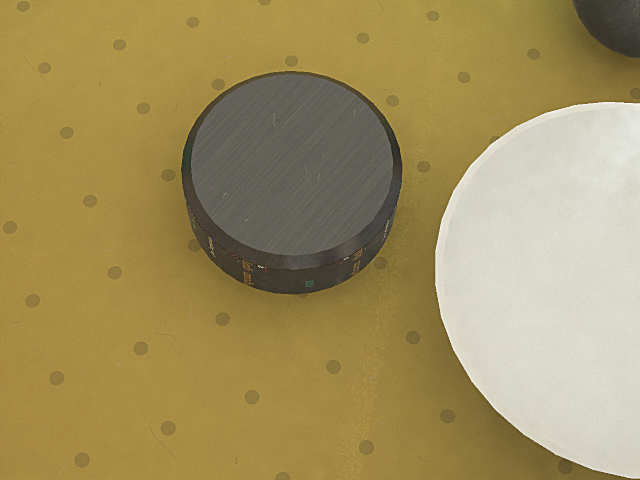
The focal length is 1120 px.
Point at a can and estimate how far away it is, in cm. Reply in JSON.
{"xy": [291, 181], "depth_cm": 42.5}
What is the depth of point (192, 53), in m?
0.486
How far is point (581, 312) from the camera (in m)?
0.441
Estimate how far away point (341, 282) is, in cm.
44.2
